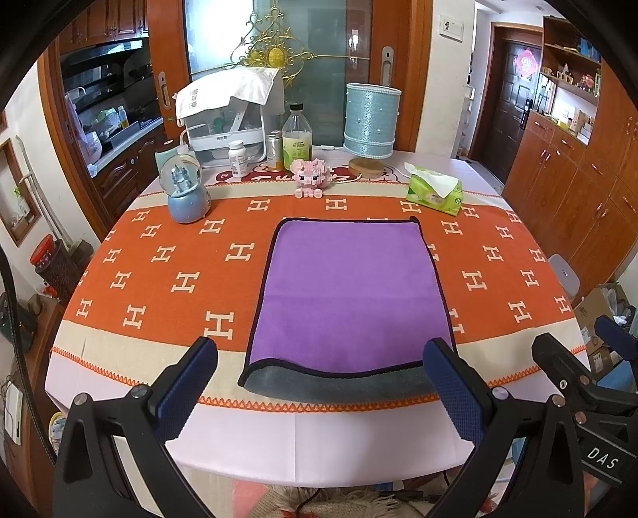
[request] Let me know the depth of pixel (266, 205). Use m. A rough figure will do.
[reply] 0.53 meters
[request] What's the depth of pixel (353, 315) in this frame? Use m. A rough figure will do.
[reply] 0.34 meters
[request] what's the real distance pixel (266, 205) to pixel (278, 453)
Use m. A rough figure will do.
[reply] 0.48 meters
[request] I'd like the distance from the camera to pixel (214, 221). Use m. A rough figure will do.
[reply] 0.50 meters
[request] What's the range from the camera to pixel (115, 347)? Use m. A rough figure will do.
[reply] 0.29 meters
